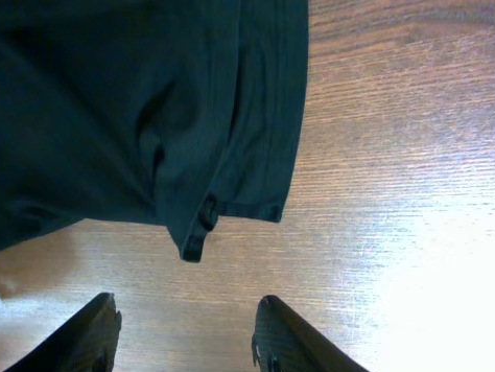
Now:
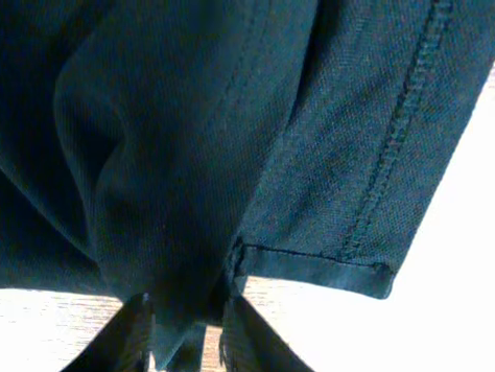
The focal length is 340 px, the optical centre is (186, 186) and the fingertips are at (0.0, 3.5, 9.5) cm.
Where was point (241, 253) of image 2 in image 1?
[215, 203]
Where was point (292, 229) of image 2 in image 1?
[237, 194]
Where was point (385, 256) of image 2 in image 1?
[277, 202]
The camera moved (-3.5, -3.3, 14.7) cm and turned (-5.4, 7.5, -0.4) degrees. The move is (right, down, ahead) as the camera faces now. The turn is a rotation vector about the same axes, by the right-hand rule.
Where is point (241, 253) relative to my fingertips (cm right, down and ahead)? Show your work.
In image 1: (215, 203)
Lens distortion: small
Corrected for the turn = (215, 203) rotated by (5.4, -7.5, 0.4) degrees = (170, 171)
Disparity in y = 171 − 253 = -82 px
Pixels from centre = 171 − 186 = -15 px
Depth = (focal length × move down − pixels from centre × move ahead) / disparity = (340 × (-3.3) − (-15) × 14.7) / (-82) = (-1122 − (-220.5)) / (-82) = -901.5 / (-82) = 11.0 cm
Right of the camera = (x − centre x) × depth / focal length = (241 − 186) × 11.0 / 340 = 1.8 cm
Down from the camera = (y − centre y) × depth / focal length = (253 − 186) × 11.0 / 340 = 2.2 cm
Offset = (right, down, depth) − fingertips = (1.8, 2.2, 11.0) − (0.0, 3.5, 9.5) = (1.8, -1.3, 1.5) cm
Between the fingers? no
